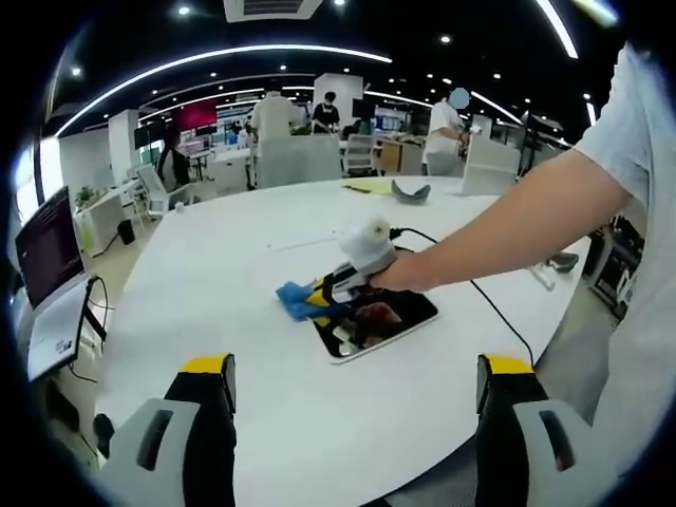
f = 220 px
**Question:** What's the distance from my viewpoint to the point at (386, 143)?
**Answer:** 4455 millimeters.

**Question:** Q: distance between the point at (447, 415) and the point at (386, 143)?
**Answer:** 5094 millimeters.

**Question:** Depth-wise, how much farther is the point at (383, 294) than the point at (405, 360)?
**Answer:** 122 millimeters.

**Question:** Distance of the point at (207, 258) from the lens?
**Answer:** 533 millimeters.

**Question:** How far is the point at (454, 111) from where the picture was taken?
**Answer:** 1322 millimeters.

